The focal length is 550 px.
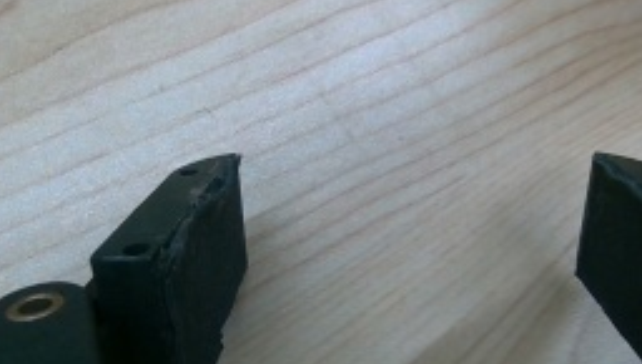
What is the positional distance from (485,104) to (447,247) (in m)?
0.034

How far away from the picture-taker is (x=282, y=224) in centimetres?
10.9

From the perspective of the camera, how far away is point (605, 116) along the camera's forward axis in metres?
0.115

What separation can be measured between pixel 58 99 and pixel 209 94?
31 millimetres

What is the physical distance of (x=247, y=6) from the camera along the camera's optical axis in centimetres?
12.7

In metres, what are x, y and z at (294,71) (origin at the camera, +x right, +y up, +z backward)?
(-0.005, 0.024, -0.121)

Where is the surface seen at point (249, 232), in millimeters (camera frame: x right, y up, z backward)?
(-14, -10, -108)

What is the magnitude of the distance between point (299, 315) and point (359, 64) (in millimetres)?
56

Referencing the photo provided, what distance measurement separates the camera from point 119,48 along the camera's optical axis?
12.4 cm

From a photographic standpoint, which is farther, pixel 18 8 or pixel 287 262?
pixel 18 8

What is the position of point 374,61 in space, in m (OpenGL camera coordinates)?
(0.012, 0.027, -0.121)

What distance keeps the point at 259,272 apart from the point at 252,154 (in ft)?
0.081

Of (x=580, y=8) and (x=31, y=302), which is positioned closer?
(x=31, y=302)

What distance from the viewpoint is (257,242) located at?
0.108 m

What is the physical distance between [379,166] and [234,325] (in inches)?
1.66

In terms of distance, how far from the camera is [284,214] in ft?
0.359

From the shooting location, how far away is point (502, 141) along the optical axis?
0.373ft

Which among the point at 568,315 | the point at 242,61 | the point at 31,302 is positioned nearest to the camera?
the point at 31,302

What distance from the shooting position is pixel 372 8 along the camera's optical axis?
126 millimetres

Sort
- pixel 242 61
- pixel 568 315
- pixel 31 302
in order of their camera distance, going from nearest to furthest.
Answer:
pixel 31 302
pixel 568 315
pixel 242 61

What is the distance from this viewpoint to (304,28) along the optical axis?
12.5cm

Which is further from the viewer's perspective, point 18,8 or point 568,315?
point 18,8
